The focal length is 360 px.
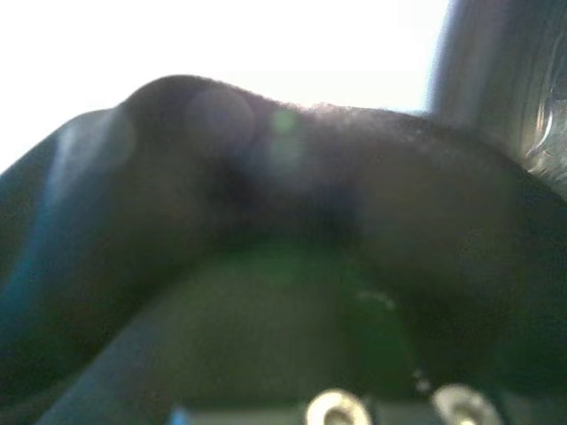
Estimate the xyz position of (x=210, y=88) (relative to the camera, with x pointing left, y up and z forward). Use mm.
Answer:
(16, 27, 80)

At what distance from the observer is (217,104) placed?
7.9 cm

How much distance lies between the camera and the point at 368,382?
0.238ft

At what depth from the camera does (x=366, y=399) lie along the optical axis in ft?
0.212

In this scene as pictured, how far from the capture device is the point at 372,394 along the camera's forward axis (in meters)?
0.071

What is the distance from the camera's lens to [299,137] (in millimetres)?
75

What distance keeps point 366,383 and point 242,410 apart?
30 mm

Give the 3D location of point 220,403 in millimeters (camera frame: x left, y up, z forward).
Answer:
(12, -36, 66)

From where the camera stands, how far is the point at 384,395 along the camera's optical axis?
72mm

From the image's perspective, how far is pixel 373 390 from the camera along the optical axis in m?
0.072

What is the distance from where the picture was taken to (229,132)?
0.079 metres

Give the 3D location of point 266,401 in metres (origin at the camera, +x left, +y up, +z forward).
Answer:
(0.003, -0.037, 0.069)

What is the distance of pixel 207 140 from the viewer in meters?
0.080
